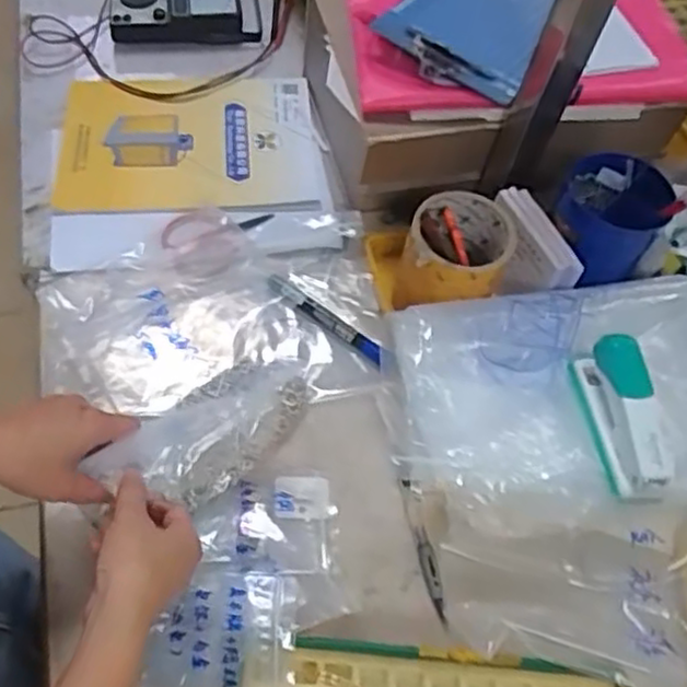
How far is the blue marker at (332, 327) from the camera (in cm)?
69.9
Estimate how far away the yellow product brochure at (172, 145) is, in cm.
84.9
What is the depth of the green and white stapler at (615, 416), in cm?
57.4
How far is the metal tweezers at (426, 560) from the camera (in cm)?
58.2
